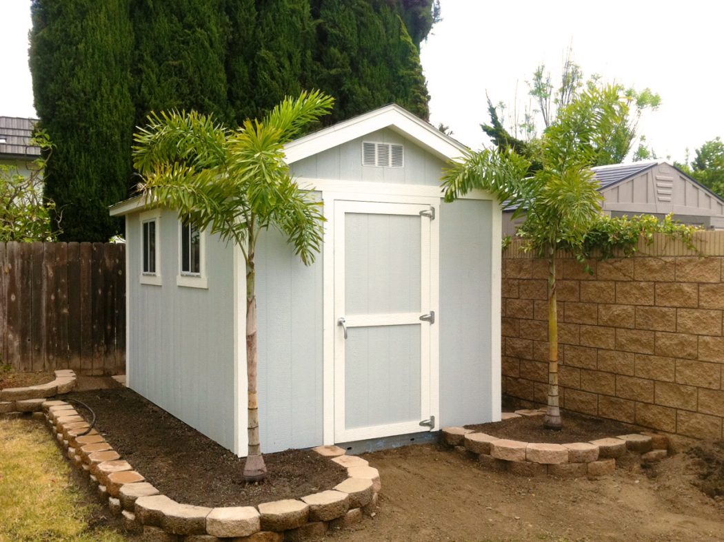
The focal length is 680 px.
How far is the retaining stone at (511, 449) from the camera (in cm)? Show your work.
Edge pixels: (490, 447), (525, 452)
Actual size ≈ 28.1 cm
Size in the image = √((525 - 490)² + (452 - 447)²) = 35 px
Distance = focal length · actual size / size in the image = 680 · 28.1 / 35 = 545.9 cm
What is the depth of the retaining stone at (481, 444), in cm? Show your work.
Edge pixels: (464, 438), (491, 446)
Actual size ≈ 23.6 cm
Size in the image = √((491 - 464)² + (446 - 438)²) = 28 px
Distance = focal length · actual size / size in the image = 680 · 23.6 / 28 = 573.1 cm
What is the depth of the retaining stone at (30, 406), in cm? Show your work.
Edge pixels: (15, 402), (45, 401)
Actual size ≈ 31.3 cm
Size in the image = √((45 - 15)² + (402 - 401)²) = 30 px
Distance = focal length · actual size / size in the image = 680 · 31.3 / 30 = 709.5 cm
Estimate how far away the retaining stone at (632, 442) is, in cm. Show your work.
Edge pixels: (616, 437), (652, 438)
Actual size ≈ 29.5 cm
Size in the image = √((652 - 616)² + (438 - 437)²) = 36 px
Distance = focal length · actual size / size in the image = 680 · 29.5 / 36 = 557.2 cm
